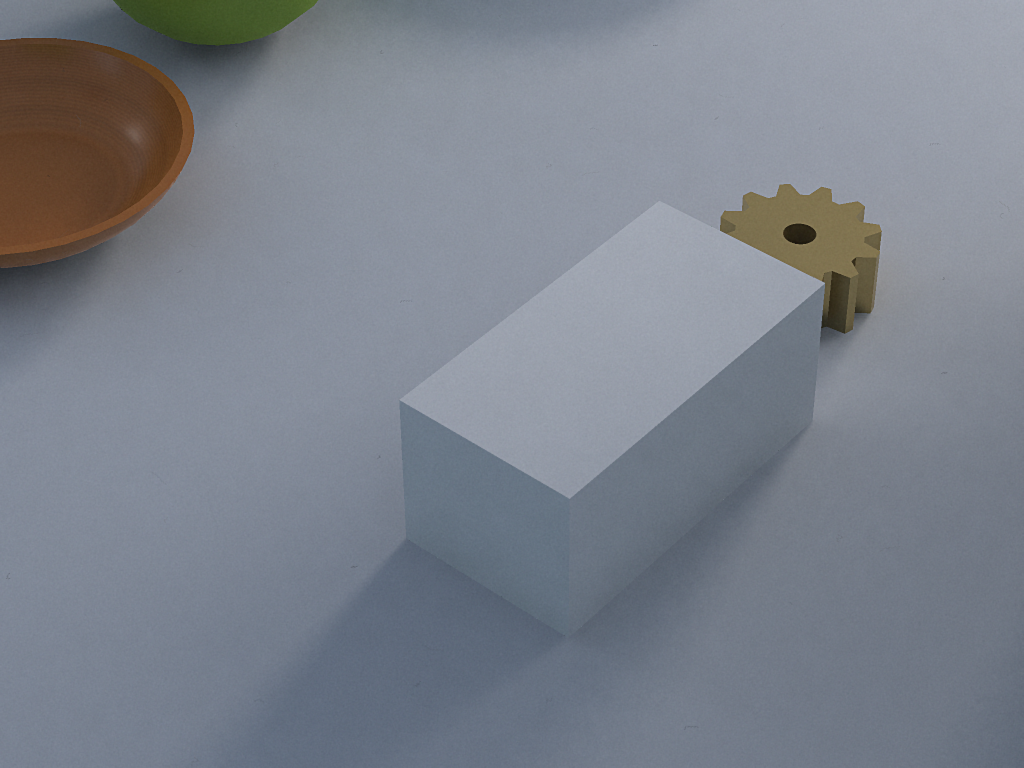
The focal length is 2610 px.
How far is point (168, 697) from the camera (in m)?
0.563
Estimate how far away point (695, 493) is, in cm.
59.3
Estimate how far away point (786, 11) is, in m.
0.758
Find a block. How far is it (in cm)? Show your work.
Position in the image: (610, 414)
Opposite edges: (439, 558), (775, 259)
Apparent span = √((775 - 439)² + (558 - 259)²) = 450 px
Actual span ≈ 10.4 cm
Distance from the camera = focal length × actual span / apparent span = 2610 × 10.4 / 450 = 60.3 cm
